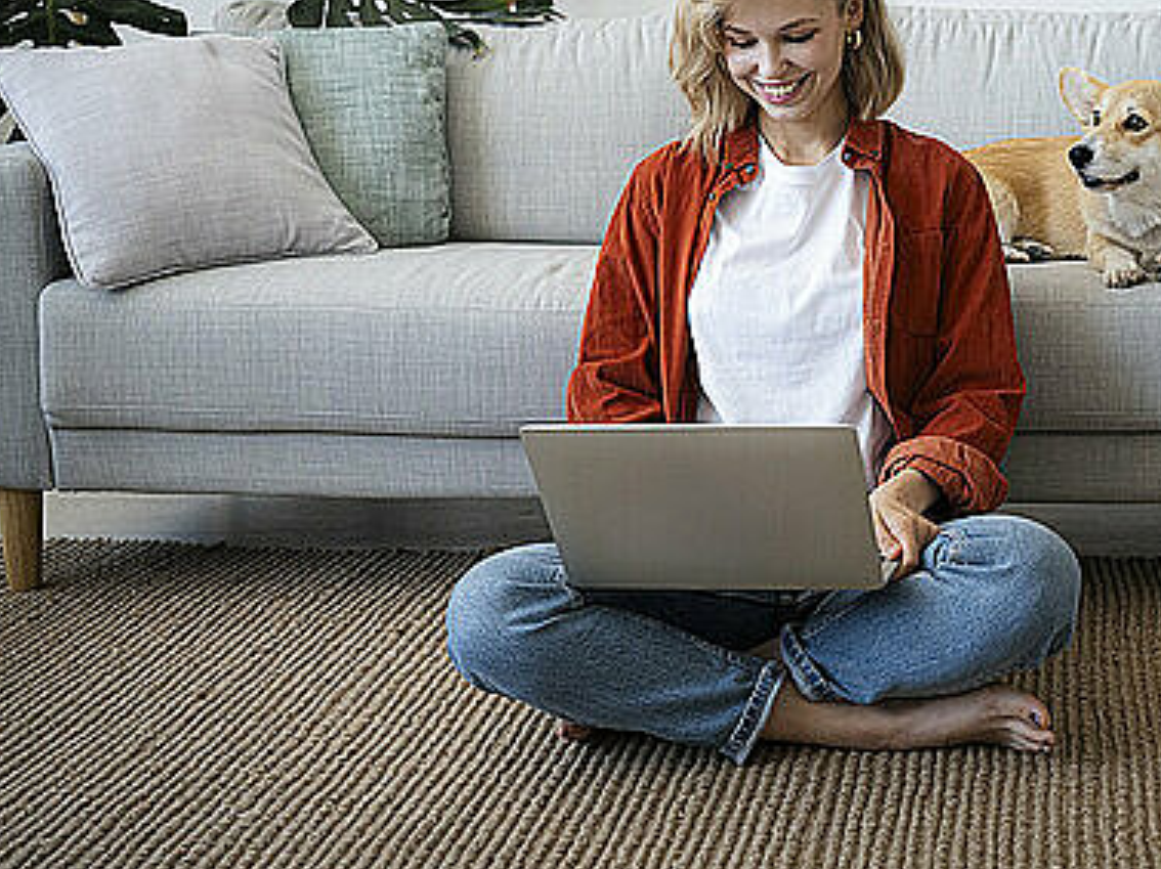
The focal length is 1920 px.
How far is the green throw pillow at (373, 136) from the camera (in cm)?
285.9
